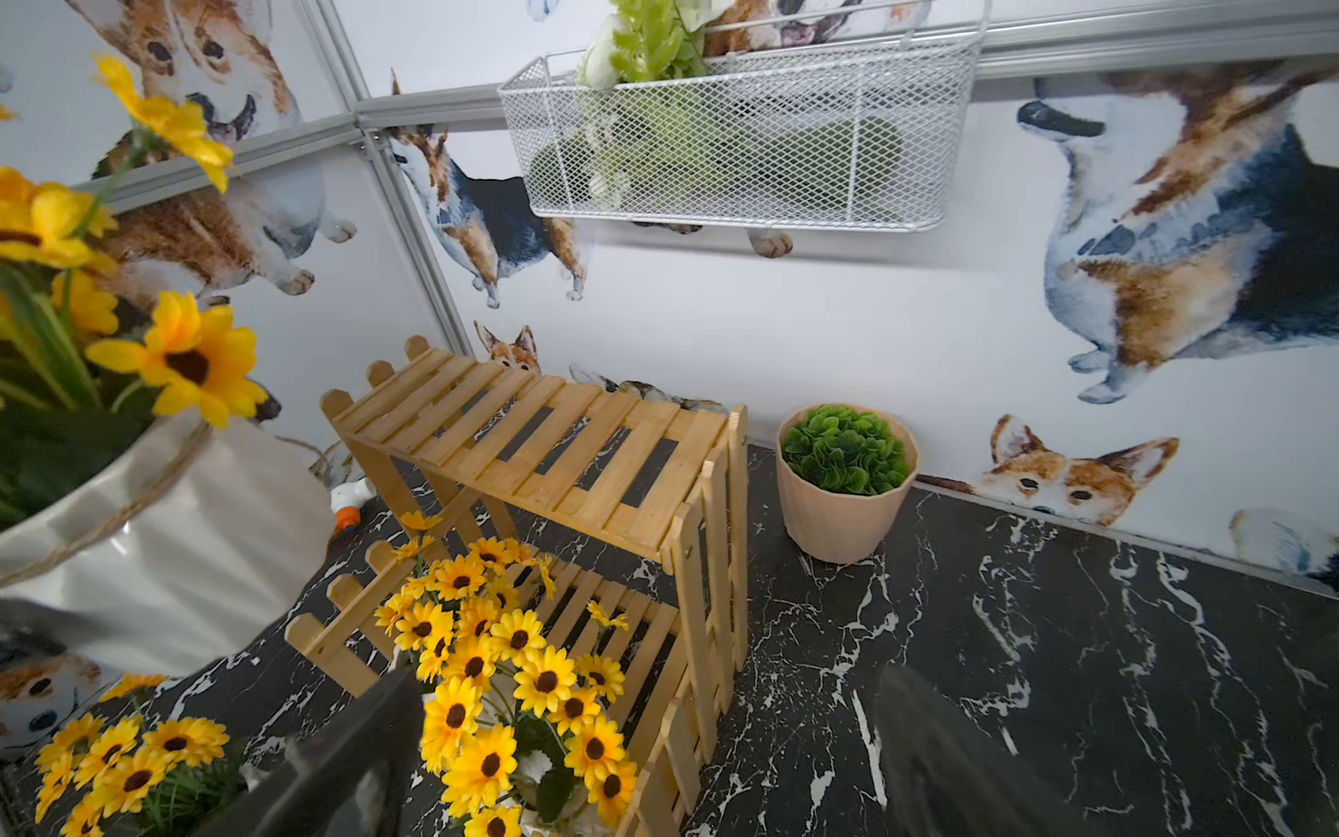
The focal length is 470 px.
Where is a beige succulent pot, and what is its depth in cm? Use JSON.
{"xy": [839, 527], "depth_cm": 46.7}
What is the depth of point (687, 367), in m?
0.693
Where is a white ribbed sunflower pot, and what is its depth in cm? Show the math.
Location: (202, 570)
Edge pixels: (105, 468), (236, 650)
Span in pixels = √((236 − 105)² + (650 − 468)²) = 224 px
Real span ≈ 7.9 cm
Depth = focal length × real span ÷ span in pixels = 470 × 7.9 ÷ 224 = 16.6 cm
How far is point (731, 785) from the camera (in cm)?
38.7
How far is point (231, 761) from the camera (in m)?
0.370
